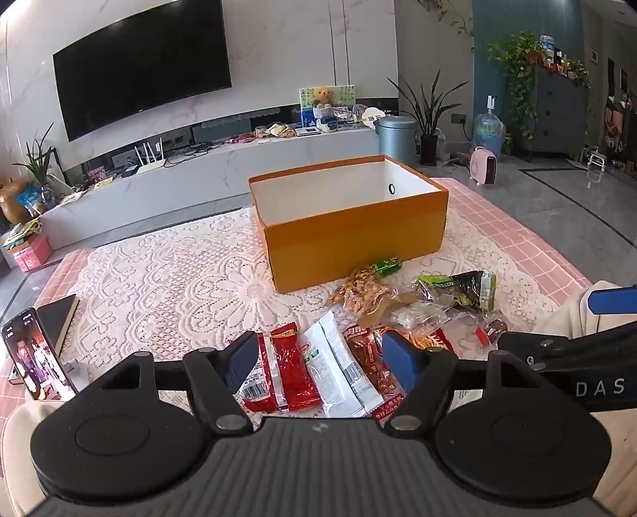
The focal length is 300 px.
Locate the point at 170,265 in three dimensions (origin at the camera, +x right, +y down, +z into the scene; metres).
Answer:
(-0.292, -0.001, 0.527)

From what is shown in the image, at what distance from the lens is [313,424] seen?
6.1cm

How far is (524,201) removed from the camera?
1.52m

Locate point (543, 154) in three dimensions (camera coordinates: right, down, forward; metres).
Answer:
(2.232, -1.122, 2.190)

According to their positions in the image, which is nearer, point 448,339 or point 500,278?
point 448,339

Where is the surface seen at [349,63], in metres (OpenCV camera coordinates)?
(0.202, -1.401, 1.695)

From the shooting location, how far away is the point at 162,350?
36.4cm

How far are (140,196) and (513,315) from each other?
1.96 m

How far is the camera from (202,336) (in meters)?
0.39

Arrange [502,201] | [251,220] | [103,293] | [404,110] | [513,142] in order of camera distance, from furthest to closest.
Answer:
[513,142], [404,110], [502,201], [251,220], [103,293]

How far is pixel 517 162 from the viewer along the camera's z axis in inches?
84.60

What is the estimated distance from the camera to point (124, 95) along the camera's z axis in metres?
1.32

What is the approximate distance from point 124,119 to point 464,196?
2027 mm

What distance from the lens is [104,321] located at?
407mm

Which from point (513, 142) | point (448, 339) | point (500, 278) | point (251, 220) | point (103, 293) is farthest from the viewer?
point (513, 142)

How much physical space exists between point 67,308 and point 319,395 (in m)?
0.52

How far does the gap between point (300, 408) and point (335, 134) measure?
5.732 ft

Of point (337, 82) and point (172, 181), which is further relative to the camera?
point (337, 82)

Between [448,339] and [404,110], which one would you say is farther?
[404,110]

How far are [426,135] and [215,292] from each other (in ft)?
6.66

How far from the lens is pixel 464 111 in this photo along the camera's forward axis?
209.5cm

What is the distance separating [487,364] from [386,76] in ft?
7.42

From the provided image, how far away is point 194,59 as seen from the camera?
1347 mm
